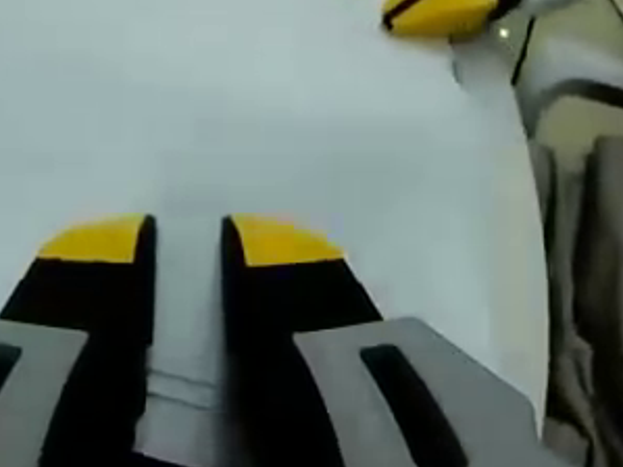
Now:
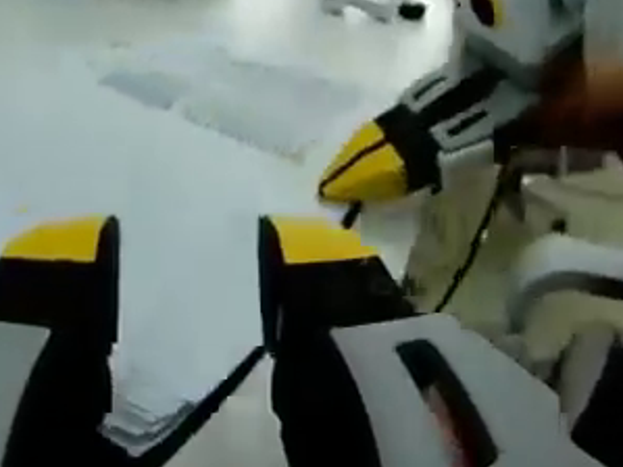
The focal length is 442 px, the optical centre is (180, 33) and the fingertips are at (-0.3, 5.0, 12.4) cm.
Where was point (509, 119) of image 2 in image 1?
out of view
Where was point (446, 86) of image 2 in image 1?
out of view
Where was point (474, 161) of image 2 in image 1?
[557, 2]
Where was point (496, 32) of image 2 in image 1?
out of view
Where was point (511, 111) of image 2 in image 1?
out of view
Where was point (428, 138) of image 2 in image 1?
out of view
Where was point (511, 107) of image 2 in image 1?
out of view
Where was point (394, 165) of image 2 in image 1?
[484, 0]
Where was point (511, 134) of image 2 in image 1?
out of view
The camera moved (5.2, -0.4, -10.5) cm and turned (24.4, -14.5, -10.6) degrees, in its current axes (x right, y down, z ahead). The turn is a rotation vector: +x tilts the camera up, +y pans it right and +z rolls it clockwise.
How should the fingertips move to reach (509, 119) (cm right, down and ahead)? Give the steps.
Same point in image 1: out of view, so can't triangulate
Depth by eye ~ 18.0 cm
Right of the camera ~ 17.2 cm
Down from the camera ~ 4.5 cm
Offset = (right, down, depth) - fingertips = (17.2, 4.5, 18.0) - (-0.3, 5.0, 12.4) = (17.5, -0.5, 5.6) cm
If I closed now, would that point be between the fingertips? no
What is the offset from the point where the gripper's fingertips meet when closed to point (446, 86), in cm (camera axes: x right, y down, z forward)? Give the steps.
Same point in image 1: out of view, so can't triangulate
Depth by eye ~ 23.0 cm
Right of the camera ~ 16.1 cm
Down from the camera ~ 3.2 cm
Offset = (right, down, depth) - fingertips = (16.1, 3.2, 23.0) - (-0.3, 5.0, 12.4) = (16.4, -1.8, 10.6) cm
If I closed now, would that point be between the fingertips? no
